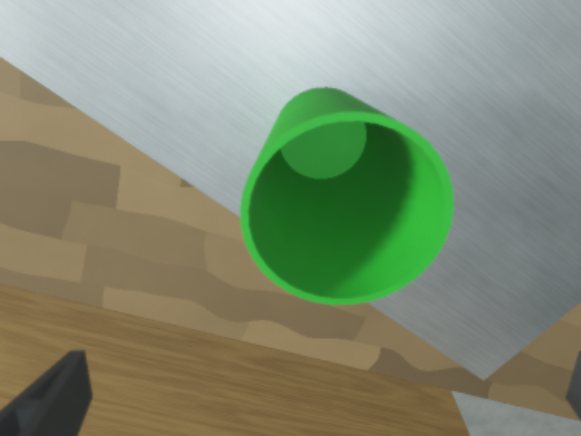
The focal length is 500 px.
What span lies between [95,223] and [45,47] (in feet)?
0.333

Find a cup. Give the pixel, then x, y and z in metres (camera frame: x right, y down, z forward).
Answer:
[345,201], at (0.028, -0.008, 0.254)

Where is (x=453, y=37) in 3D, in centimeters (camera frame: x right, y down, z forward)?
(8.1, -9.0, 25.4)

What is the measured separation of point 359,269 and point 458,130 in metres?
0.114

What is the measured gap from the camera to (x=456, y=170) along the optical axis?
0.933ft

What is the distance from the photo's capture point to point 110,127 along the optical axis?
10.56 inches

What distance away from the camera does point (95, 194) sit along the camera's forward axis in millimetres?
285

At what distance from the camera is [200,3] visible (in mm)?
243

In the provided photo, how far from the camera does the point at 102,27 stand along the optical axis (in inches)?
9.70

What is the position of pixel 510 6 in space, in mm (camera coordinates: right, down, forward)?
(107, -103, 249)

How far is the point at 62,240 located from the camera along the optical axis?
0.297 m

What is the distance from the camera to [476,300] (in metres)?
0.322

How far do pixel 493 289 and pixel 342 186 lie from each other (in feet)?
0.415

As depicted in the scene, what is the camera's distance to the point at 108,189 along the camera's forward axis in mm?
284
